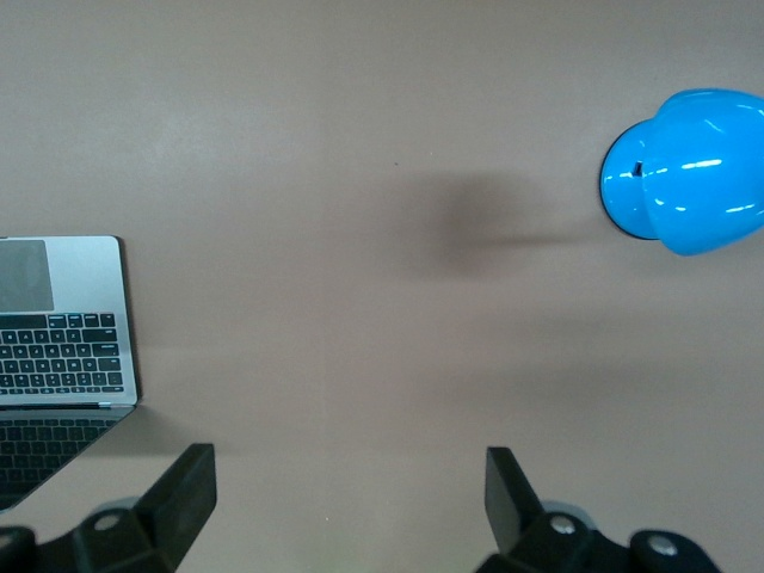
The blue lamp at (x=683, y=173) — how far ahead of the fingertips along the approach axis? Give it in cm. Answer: Roughly 16.0 cm.
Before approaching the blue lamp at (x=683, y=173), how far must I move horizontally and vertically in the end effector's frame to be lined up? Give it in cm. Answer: You'd move 21.5 cm right and 12.0 cm up.
